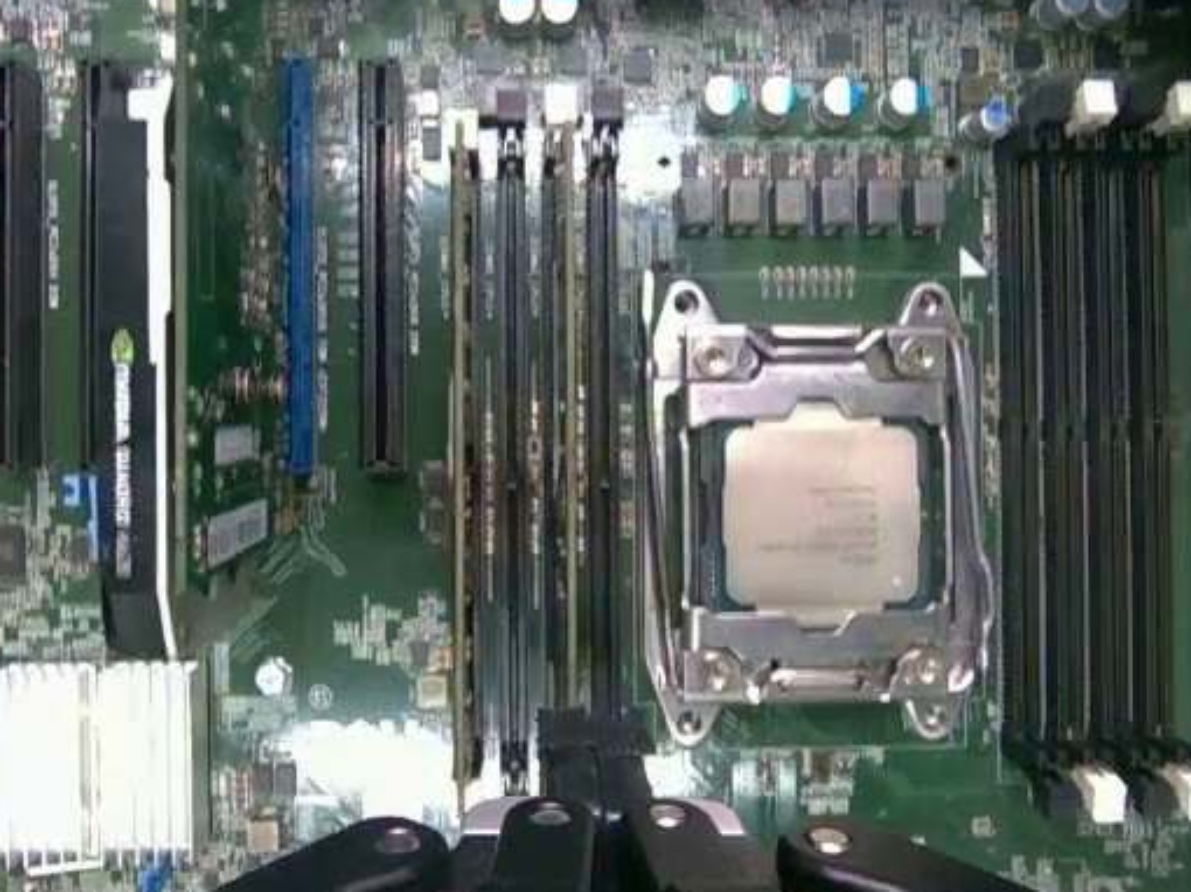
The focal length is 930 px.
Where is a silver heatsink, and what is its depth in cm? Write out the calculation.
Location: (94, 762)
Opposite edges: (88, 665), (93, 868)
Size in the image = sqrt((93 - 88)^2 + (868 - 665)^2) = 203 px
True size ≈ 4.5 cm
Depth = focal length * true size / size in the image = 930 * 4.5 / 203 = 20.6 cm
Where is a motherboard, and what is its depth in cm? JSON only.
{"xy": [351, 622], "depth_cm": 20.7}
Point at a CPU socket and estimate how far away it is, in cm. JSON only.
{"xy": [820, 512], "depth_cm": 20.2}
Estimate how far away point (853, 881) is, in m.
0.09
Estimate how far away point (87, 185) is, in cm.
20.0
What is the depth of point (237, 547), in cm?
16.0
